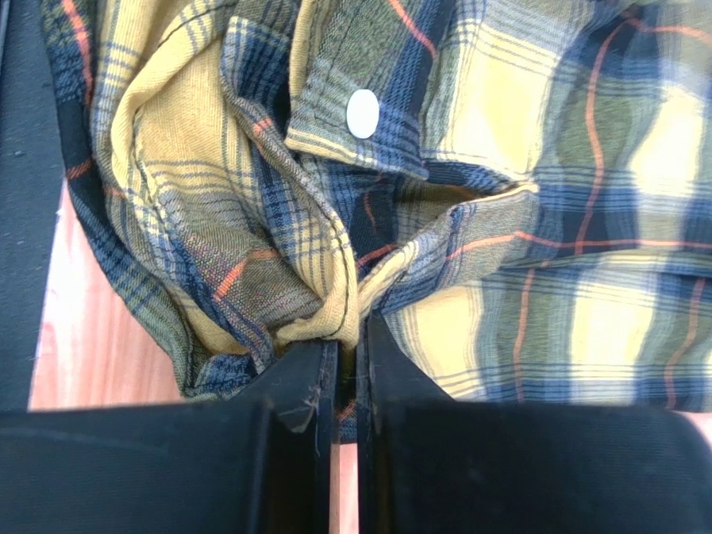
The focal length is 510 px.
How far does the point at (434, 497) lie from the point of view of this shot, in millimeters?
Maybe 31 mm.
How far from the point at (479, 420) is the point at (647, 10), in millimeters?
Roughly 281 mm in a straight line.
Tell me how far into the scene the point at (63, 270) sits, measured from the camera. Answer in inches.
6.6 in, roughly.
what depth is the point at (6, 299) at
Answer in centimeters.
It's 16.3 cm away.
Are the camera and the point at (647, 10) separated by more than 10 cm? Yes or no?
yes
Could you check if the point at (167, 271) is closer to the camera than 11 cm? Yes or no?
no
